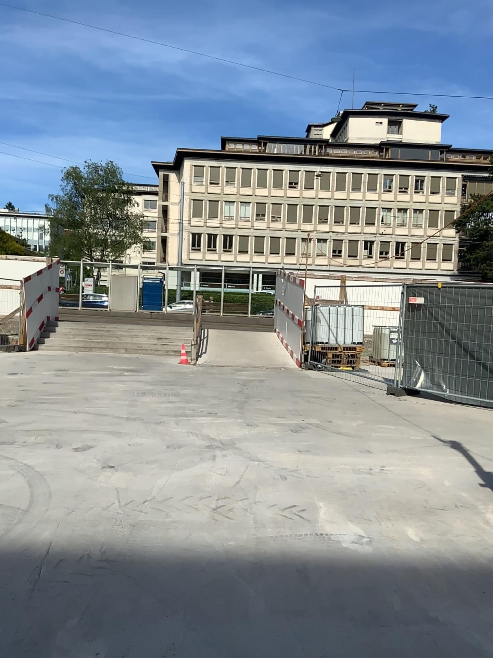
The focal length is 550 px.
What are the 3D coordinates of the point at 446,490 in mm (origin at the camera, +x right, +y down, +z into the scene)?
(1745, 1465, 4746)

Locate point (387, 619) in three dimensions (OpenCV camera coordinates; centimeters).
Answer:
(74, 154, 283)

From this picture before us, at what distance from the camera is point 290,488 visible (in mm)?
4637

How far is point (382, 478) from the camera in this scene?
500 cm

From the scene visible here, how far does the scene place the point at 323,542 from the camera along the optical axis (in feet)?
12.0

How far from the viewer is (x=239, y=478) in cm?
481

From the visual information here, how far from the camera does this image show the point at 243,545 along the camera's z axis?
3.57 m

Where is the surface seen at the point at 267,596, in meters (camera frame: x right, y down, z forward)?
(0.12, 1.50, 3.00)

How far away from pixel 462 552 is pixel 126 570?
85.0 inches

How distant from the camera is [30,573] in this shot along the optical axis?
3.07 meters

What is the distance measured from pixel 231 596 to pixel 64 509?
1598mm

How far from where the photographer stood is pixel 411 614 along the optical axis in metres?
2.88

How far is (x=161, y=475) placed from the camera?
15.7 ft

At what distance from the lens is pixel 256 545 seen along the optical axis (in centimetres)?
358
